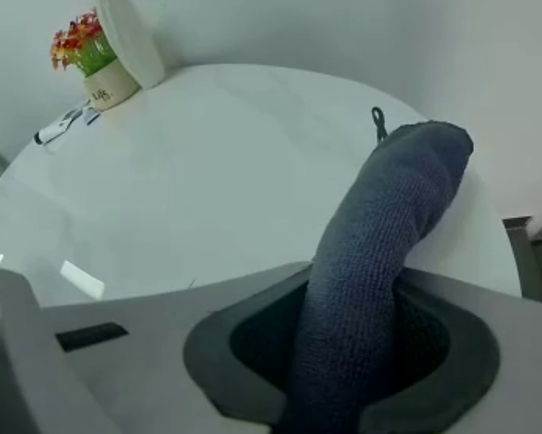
Where in the image can you see the white oval tabletop? [206, 178]
Could you estimate how far the spot at pixel [214, 165] is from the camera? approximately 22.1 cm
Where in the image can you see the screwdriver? not found
Check whether the camera can see a dark blue cloth. Write 1 for yes and 0 for no. 1
